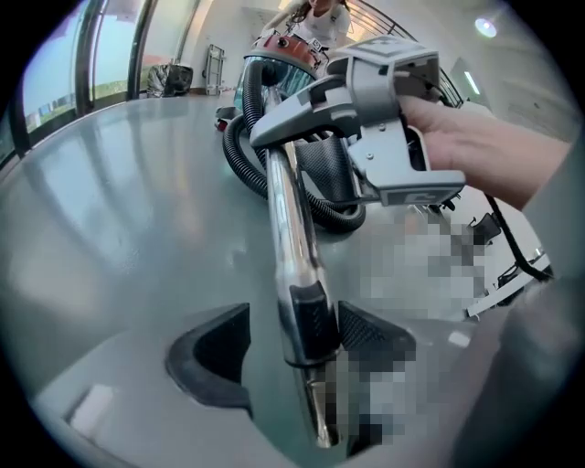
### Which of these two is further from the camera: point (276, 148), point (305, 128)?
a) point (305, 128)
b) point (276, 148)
b)

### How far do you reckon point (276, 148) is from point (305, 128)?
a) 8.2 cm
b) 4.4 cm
b)

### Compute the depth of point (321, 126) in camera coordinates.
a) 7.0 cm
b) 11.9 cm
b)

